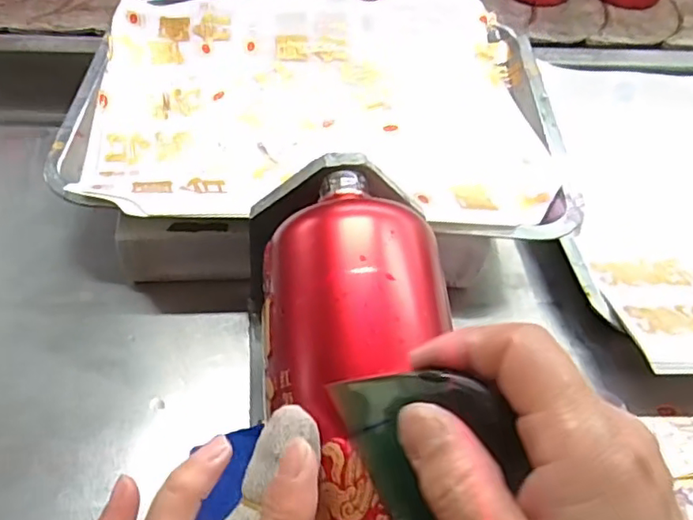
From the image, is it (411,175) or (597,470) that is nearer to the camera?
(597,470)

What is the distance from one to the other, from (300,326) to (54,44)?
39.7 centimetres

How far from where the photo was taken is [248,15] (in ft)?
1.68

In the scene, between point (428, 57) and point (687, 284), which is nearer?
point (687, 284)

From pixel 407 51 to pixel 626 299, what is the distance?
268 millimetres

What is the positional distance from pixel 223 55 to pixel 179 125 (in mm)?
90

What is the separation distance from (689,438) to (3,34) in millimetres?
602

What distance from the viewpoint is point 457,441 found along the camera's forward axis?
0.19m

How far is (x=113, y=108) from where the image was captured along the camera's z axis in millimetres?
422

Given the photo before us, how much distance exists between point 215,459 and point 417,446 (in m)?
0.08

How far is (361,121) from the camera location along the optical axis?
45.2cm

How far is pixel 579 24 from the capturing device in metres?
0.62

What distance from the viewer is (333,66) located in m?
0.49

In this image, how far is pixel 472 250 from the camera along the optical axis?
1.310 ft

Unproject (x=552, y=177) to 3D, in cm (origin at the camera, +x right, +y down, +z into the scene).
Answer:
(13.6, -5.5, 41.1)

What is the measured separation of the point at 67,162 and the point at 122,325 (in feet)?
0.37

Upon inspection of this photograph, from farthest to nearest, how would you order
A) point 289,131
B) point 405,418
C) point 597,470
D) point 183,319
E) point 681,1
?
point 681,1 → point 289,131 → point 183,319 → point 405,418 → point 597,470

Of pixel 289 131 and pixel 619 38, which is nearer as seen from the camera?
pixel 289 131

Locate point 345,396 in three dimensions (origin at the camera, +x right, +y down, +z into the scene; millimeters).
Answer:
(-1, 49, 217)

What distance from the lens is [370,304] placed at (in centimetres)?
26.1

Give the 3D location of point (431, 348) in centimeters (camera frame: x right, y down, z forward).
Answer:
(2.9, 3.0, 20.9)

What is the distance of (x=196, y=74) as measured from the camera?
46.1cm

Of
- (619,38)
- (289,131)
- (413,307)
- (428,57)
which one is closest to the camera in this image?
(413,307)
